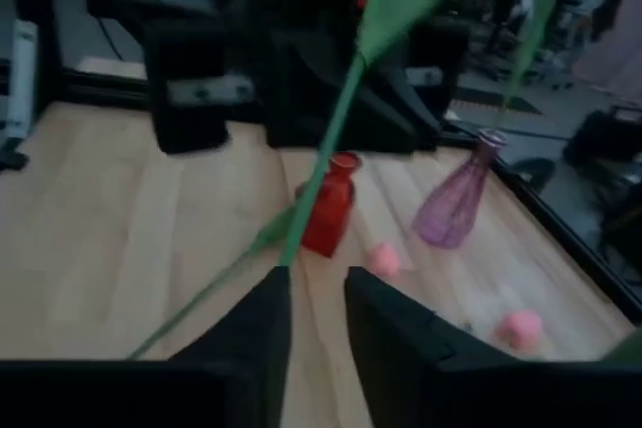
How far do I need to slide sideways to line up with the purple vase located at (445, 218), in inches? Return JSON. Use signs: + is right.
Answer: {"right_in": 7.3}
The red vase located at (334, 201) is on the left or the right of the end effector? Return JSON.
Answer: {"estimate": "right"}
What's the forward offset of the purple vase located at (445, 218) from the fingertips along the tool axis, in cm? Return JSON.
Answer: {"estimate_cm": 34.3}
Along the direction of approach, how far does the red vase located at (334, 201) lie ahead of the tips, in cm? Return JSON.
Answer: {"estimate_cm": 28.2}
